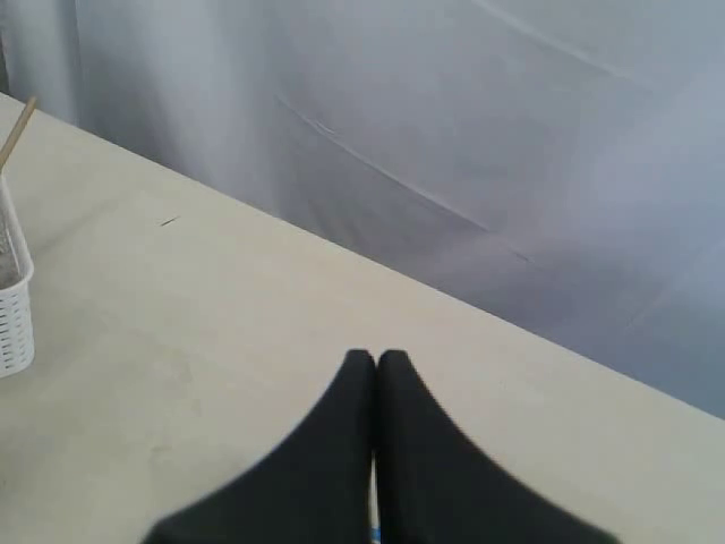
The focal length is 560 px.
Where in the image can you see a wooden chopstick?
(17, 129)

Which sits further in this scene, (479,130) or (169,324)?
(479,130)

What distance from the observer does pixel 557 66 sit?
690 millimetres

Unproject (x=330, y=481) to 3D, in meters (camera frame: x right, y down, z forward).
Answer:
(-0.004, 0.028, 0.068)

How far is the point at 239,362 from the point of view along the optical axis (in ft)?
1.456

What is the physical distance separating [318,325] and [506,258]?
0.455 m

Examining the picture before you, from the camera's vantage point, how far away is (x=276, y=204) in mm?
996

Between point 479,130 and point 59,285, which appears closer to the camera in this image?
point 59,285

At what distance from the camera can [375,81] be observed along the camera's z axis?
796 mm

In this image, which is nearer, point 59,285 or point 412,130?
point 59,285

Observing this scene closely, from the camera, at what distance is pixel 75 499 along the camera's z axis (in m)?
0.345

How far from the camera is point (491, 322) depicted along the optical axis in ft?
1.781

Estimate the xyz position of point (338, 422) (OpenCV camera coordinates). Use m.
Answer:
(-0.004, 0.026, 0.085)

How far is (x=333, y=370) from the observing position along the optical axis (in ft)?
1.504

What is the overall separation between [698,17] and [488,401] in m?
0.474

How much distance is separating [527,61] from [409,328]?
395 mm

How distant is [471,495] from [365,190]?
84.6cm

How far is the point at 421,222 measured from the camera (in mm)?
887
